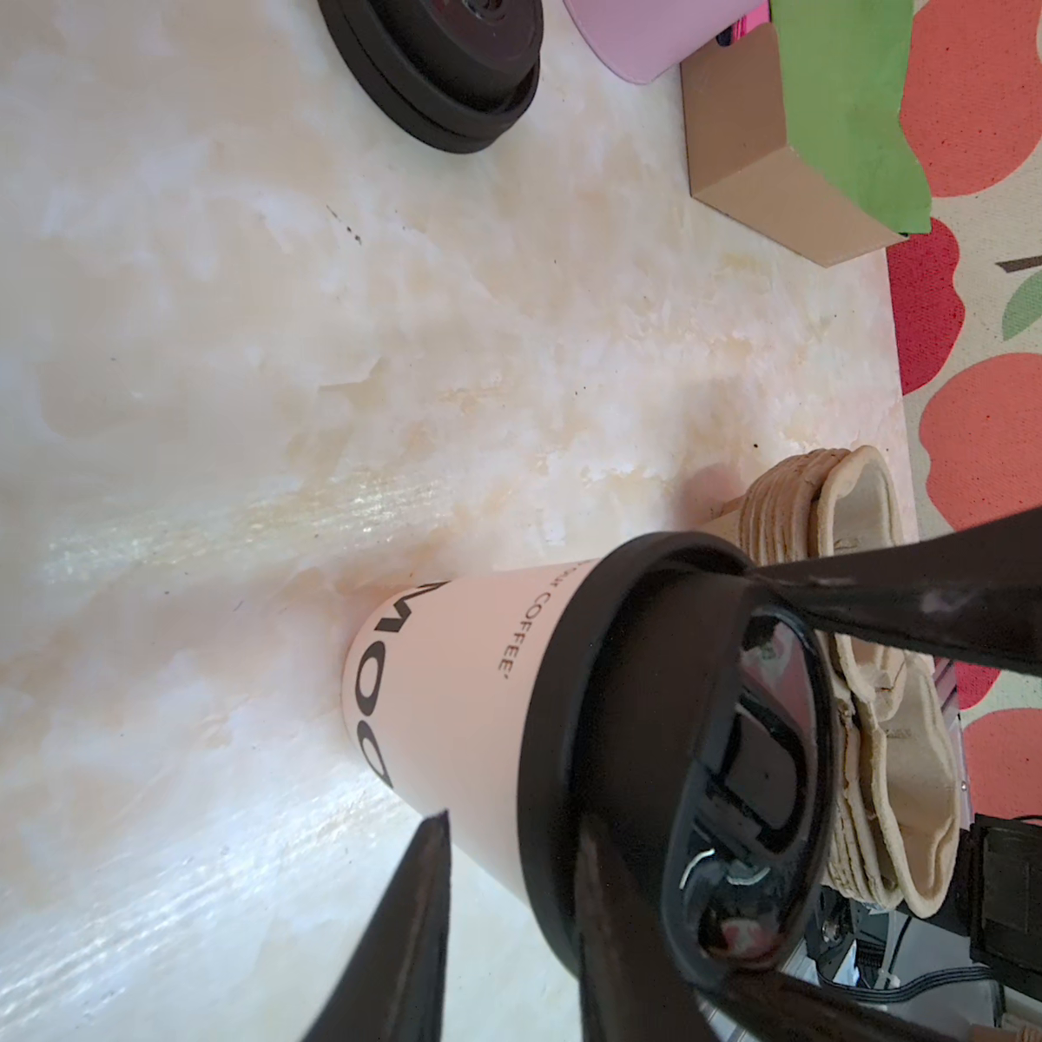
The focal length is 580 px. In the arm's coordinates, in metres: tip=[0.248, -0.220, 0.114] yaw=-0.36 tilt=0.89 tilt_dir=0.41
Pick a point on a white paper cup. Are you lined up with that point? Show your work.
White paper cup: at (456, 686)
Where the gripper would land if lowered vertically: (279, 722)
Error right in the picture ≈ 0.014 m
Error up in the picture ≈ 0.017 m
Picture right, in the arm's axes = (cos(yaw), sin(yaw)) = (cos(-0.36), sin(-0.36)) = (0.936, -0.352)
Picture up, in the arm's axes = (-sin(yaw), cos(yaw)) = (0.352, 0.936)
Move = error right · picture right + error up · picture up = 0.014 · (0.936, -0.352) + 0.017 · (0.352, 0.936) = (0.019, 0.011) m
Target = tip + move = (0.248, -0.220) + (0.019, 0.011) = (0.267, -0.209) m
Length of the move = √(0.019² + 0.011²) = 0.022 m
Lined up (within 0.02 m)? 0.022 ≥ 0.02, so no
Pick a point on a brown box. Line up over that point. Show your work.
Brown box: at (761, 152)
Where the gripper would land if lowered vertically: (279, 722)
Error right in the picture ≈ 0.230 m
Error up in the picture ≈ 0.250 m
Picture right, in the arm's axes = (cos(yaw), sin(yaw)) = (cos(-0.36), sin(-0.36)) = (0.936, -0.352)
Picture up, in the arm's axes = (-sin(yaw), cos(yaw)) = (0.352, 0.936)
Move = error right · picture right + error up · picture up = 0.230 · (0.936, -0.352) + 0.250 · (0.352, 0.936) = (0.303, 0.153) m
Target = tip + move = (0.248, -0.220) + (0.303, 0.153) = (0.551, -0.067) m
Length of the move = √(0.303² + 0.153²) = 0.339 m
Lined up before moving (within 0.02 m)? 0.339 ≥ 0.02, so no
